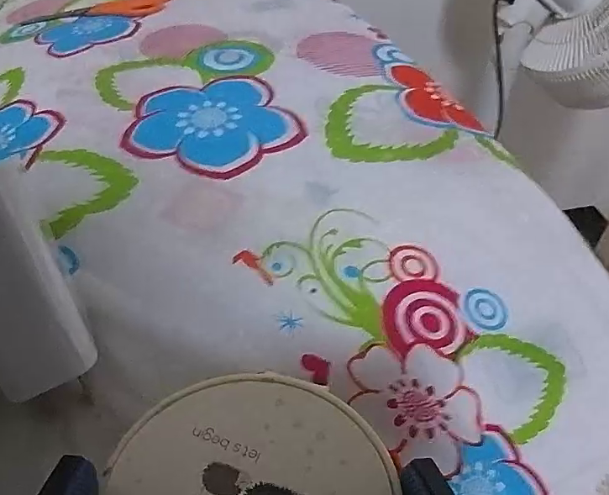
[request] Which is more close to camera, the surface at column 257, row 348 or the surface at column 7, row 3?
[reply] surface at column 257, row 348
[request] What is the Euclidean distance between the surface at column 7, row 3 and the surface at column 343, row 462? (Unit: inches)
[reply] 19.8
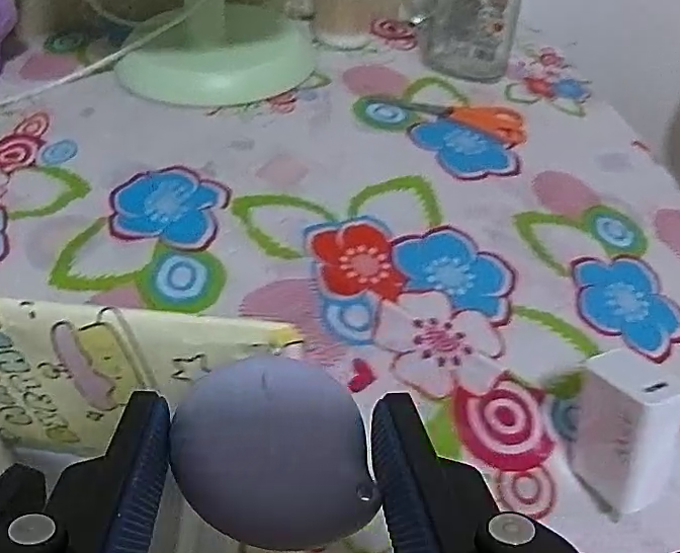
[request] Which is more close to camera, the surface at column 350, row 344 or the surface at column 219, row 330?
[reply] surface at column 219, row 330
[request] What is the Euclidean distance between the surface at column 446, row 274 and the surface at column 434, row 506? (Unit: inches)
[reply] 10.7
